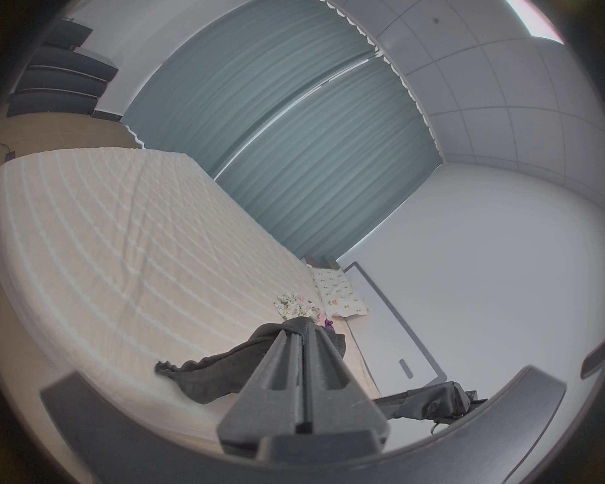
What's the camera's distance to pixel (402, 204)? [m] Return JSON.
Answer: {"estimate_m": 2.01}
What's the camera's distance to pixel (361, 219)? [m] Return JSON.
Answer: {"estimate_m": 2.05}
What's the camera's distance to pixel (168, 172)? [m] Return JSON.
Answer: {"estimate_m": 0.74}
